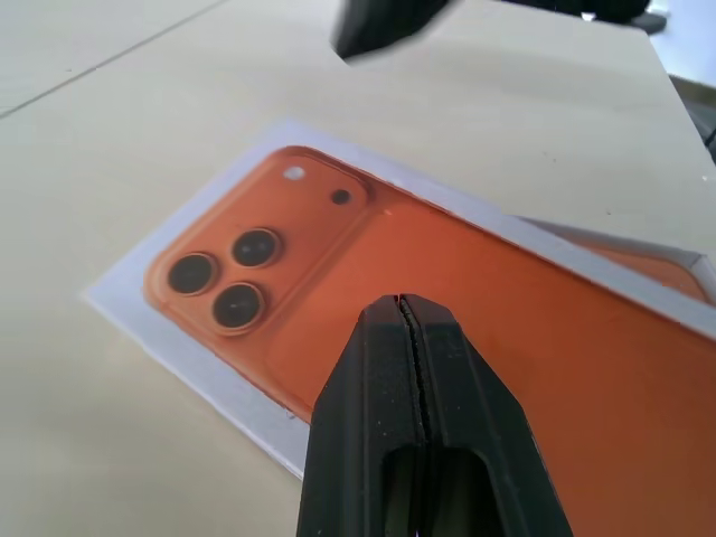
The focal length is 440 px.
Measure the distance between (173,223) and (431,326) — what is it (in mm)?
115

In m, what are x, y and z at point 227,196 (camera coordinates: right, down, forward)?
(-0.048, -0.028, 0.163)

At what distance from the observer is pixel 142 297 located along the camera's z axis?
13.7 cm

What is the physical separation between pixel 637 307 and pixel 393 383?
91 mm

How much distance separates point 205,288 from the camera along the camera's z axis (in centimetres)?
13.8

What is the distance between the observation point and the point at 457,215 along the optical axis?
5.77 inches

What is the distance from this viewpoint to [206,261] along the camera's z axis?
14.4cm

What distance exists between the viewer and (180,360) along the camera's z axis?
12.3cm

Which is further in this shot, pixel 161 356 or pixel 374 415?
pixel 161 356

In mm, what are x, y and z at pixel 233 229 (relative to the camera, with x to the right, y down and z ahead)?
(-43, -14, 152)

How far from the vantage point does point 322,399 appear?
70 millimetres

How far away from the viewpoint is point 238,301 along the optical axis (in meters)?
0.132

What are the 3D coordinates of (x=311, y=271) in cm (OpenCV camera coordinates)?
(-1.4, 0.0, 13.5)

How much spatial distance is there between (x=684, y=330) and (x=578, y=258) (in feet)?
0.106

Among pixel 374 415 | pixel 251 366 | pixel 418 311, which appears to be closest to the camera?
pixel 374 415

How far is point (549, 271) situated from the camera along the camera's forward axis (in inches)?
5.02

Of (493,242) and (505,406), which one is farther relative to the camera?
(493,242)

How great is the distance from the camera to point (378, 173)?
16.6cm

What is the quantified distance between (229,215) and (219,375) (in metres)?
0.061

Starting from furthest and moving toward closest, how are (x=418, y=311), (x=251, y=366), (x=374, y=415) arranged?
(x=251, y=366) > (x=418, y=311) > (x=374, y=415)

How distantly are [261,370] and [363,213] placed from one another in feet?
0.206

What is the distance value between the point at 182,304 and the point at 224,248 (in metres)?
0.023
